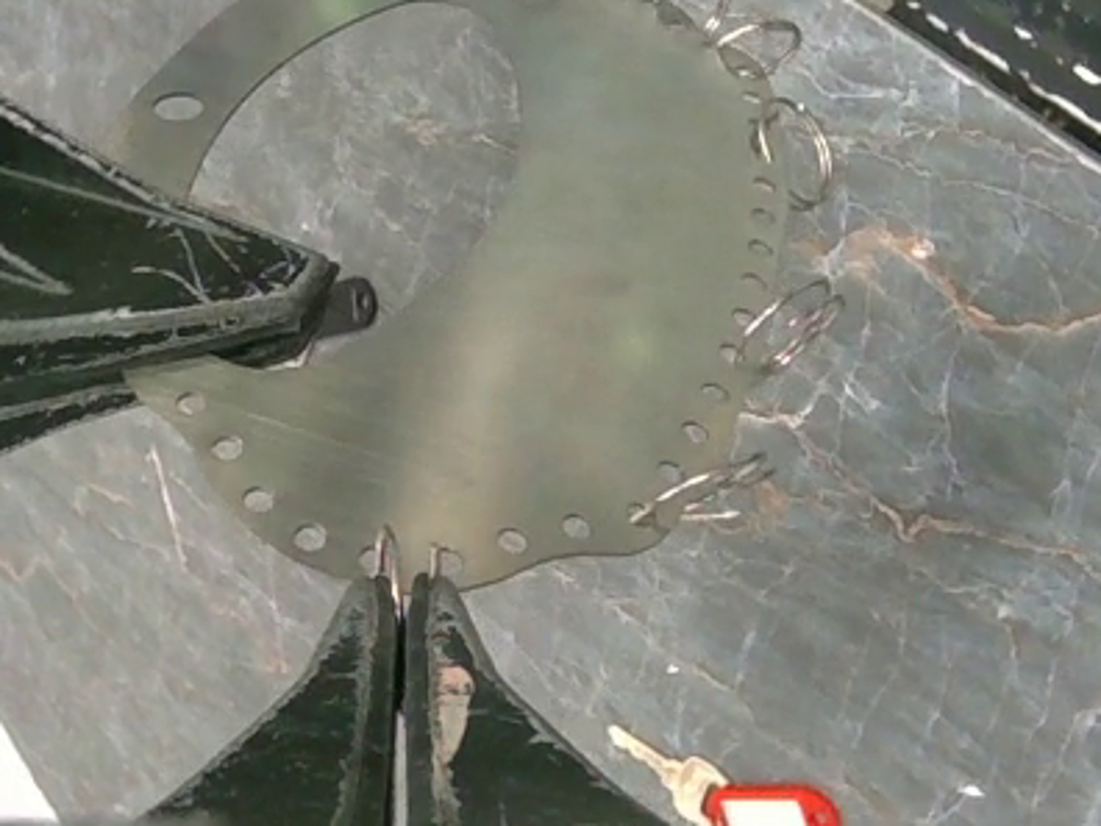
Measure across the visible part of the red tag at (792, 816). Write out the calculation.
Actual size ≈ 4.6 cm
Edge pixels: (707, 816), (841, 816)
Size in the image = 841 − 707 = 134 px
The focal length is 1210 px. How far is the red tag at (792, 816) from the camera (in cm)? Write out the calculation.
Distance from the camera = focal length × actual size / size in the image = 1210 × 4.6 / 134 = 41.5 cm
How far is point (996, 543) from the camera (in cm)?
33.8
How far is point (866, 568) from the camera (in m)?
0.367
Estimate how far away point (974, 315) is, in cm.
33.0
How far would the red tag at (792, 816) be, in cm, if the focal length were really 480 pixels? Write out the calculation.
Distance from the camera = focal length × actual size / size in the image = 480 × 4.6 / 134 = 16.5 cm
